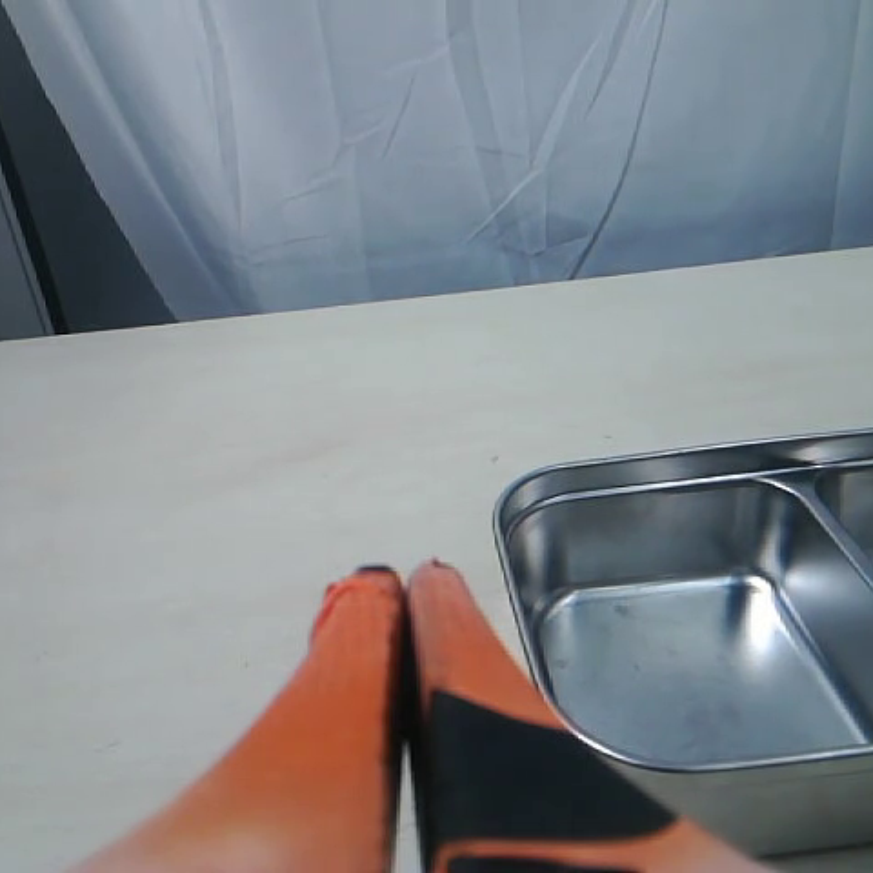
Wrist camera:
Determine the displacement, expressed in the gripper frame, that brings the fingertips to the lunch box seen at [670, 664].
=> 10.8 cm to the right, 15.2 cm down, 19.5 cm forward
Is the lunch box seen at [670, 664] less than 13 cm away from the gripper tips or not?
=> no
